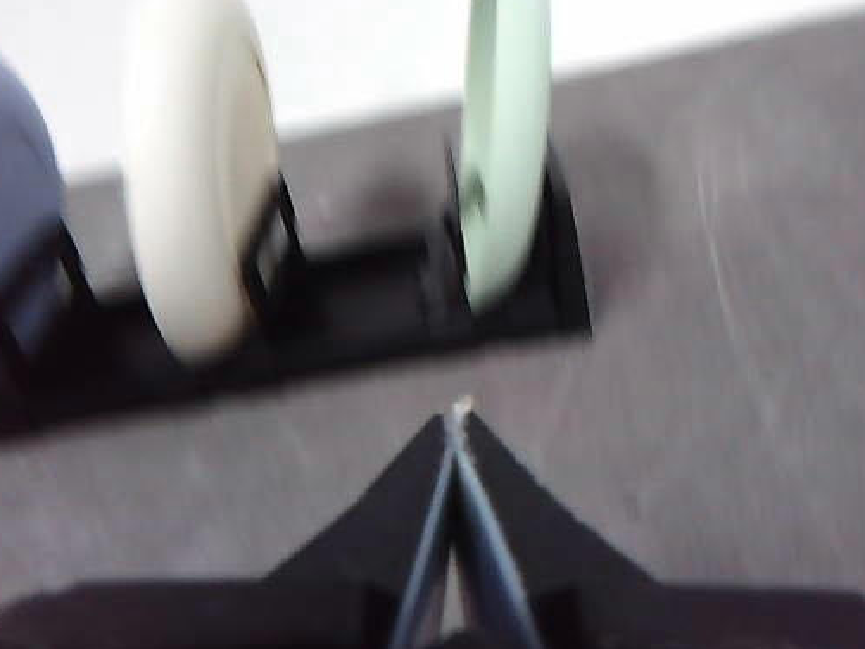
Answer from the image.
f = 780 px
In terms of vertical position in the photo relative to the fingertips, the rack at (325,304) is further up.
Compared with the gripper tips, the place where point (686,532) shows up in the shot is lower.
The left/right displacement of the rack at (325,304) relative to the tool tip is 8 cm to the left.
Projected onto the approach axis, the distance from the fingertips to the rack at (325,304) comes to 32 cm.
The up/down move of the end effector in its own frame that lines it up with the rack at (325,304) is 11 cm down.
